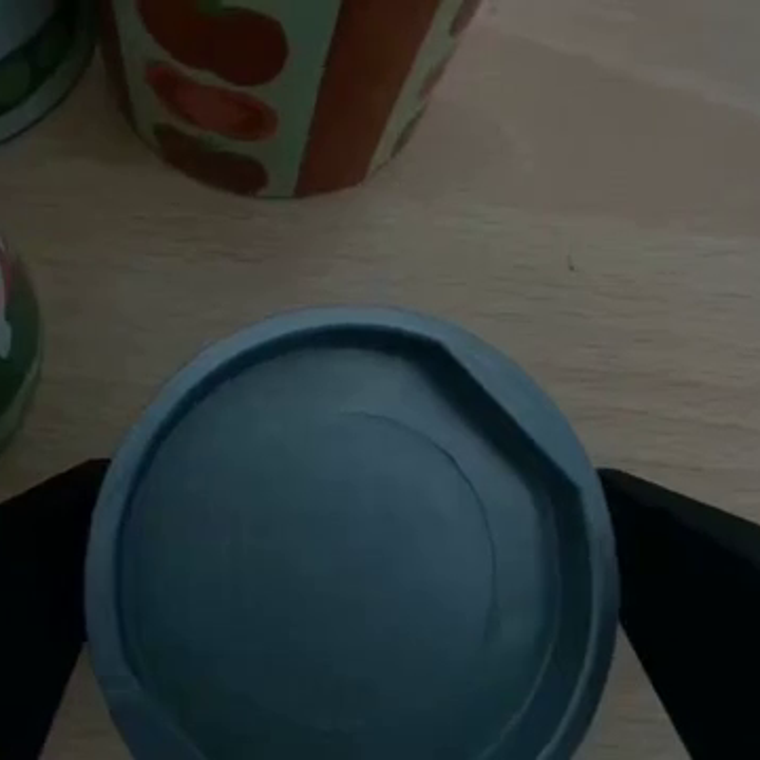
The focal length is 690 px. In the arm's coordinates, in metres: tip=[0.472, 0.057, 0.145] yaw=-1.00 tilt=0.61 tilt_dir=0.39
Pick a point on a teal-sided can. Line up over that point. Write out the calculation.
Teal-sided can: pixel (351, 547)
Going straight down, the gripper lands at: (365, 505)
Gap right in the picture ≈ -0.006 m
Gap up in the picture ≈ -0.007 m
Picture right, in the arm's axes = (cos(yaw), sin(yaw)) = (cos(-1.00), sin(-1.00)) = (0.540, -0.841)
Picture up, in the arm's axes = (-sin(yaw), cos(yaw)) = (0.841, 0.540)
Move = gap right · picture right + gap up · picture up = -0.006 · (0.540, -0.841) + (-0.007) · (0.841, 0.540) = (-0.009, 0.001) m
Target = tip + move = (0.472, 0.057) + (-0.009, 0.001) = (0.463, 0.058) m
Length of the move = √((-0.009)² + 0.001²) = 0.009 m
Lined up to begin with (within 0.02 m)? 0.009 < 0.02, so yes
